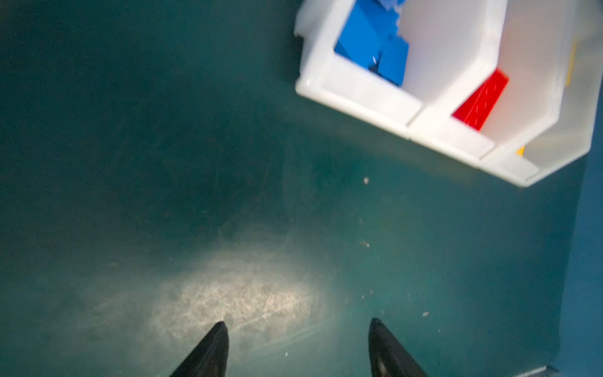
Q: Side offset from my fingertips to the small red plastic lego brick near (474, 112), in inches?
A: 7.5 inches to the right
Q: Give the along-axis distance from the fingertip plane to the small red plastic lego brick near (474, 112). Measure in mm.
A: 178 millimetres
